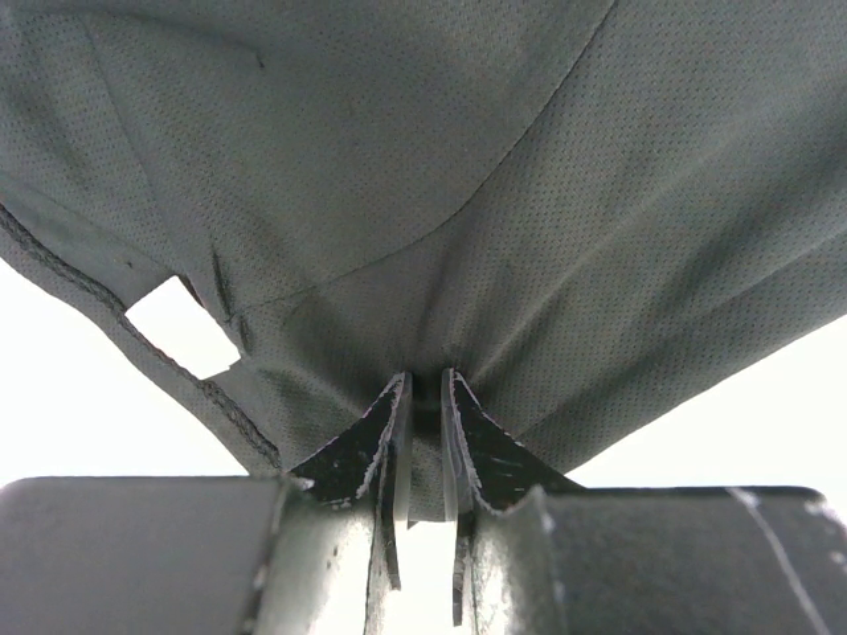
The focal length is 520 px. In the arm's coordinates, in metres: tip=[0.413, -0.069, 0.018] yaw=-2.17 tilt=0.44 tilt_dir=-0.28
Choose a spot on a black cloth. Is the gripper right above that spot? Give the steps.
Black cloth: pixel (575, 204)
Where the gripper would land: (426, 378)
Gap right in the picture ≈ 0.036 m
Gap up in the picture ≈ 0.054 m
Picture right, in the arm's axes = (cos(yaw), sin(yaw)) = (cos(-2.17), sin(-2.17)) = (-0.564, -0.826)
Picture up, in the arm's axes = (-sin(yaw), cos(yaw)) = (0.826, -0.564)
Move = gap right * picture right + gap up * picture up = 0.036 * (-0.564, -0.826) + 0.054 * (0.826, -0.564) = (0.024, -0.060) m
New position = tip + move = (0.413, -0.069) + (0.024, -0.060) = (0.437, -0.129) m
Length of the move = sqrt(0.024^2 + (-0.060)^2) = 0.065 m
Lined up (within 0.02 m)? 0.065 >= 0.02, so no
